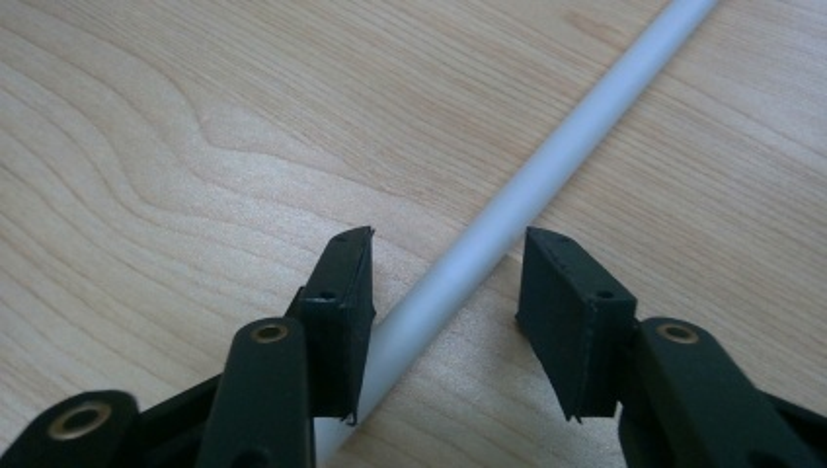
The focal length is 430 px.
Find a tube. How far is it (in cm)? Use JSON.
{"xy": [545, 166], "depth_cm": 11.9}
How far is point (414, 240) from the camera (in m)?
0.12
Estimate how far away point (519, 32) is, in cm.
14.5
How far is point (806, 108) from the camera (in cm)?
13.5
